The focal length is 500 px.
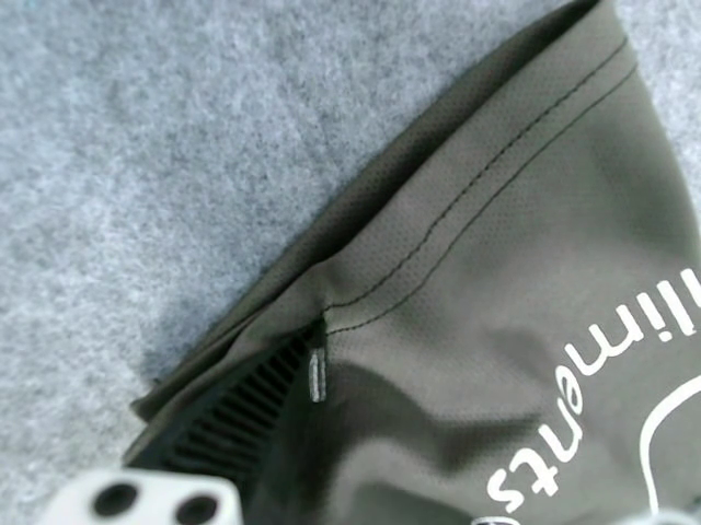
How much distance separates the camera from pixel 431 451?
0.145 m

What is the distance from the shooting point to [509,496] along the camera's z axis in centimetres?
15.6

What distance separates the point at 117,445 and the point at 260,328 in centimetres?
4.7

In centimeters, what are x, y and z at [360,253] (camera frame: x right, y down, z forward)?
(0.5, -0.1, 12.6)

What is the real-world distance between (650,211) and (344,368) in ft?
0.339

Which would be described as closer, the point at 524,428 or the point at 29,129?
the point at 29,129

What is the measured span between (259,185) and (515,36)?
7.4 centimetres

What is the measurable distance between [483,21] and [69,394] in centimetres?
13.3

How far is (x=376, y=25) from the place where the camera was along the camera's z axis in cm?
11.4

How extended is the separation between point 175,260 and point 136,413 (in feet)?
0.125

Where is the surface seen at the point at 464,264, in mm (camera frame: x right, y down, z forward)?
(34, 2, 138)

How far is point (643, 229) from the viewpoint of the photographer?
15.3 cm

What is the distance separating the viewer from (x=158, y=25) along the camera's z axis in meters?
0.101

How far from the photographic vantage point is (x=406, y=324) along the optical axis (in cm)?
13.5

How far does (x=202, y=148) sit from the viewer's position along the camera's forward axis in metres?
0.110

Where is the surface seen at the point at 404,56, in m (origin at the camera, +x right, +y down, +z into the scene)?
(0.015, -0.047, 0.117)

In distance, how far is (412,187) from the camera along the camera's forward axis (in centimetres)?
12.7

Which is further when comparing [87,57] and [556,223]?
[556,223]

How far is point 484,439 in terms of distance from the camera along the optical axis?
0.150 meters

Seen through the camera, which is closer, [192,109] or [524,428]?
[192,109]
